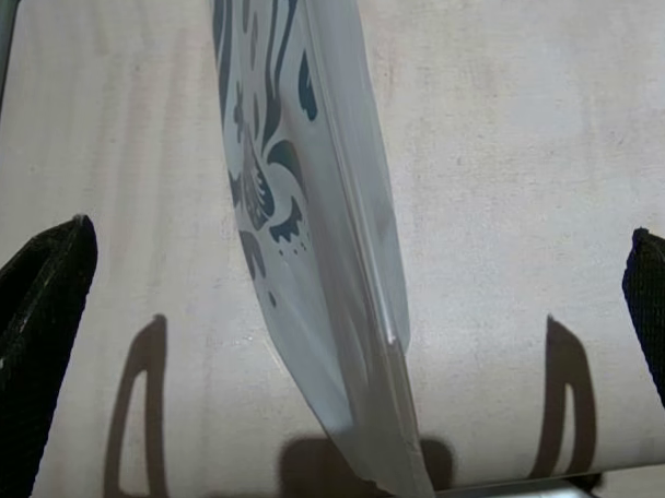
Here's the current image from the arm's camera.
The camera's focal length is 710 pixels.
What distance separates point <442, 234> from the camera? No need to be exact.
~19 centimeters
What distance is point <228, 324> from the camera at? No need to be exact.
~18 centimeters
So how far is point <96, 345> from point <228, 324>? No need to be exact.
~4 centimeters
